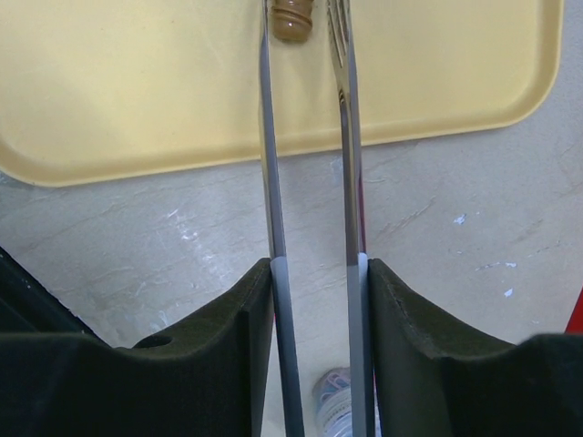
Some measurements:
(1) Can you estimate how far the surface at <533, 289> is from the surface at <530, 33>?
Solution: About 17.0 centimetres
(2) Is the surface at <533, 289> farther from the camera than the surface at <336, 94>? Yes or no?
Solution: Yes
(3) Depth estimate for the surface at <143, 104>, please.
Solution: About 21.1 centimetres
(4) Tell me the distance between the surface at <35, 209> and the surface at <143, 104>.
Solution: About 8.4 centimetres
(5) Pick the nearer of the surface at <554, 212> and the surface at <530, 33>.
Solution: The surface at <530, 33>
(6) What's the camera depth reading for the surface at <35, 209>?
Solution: About 22.5 centimetres
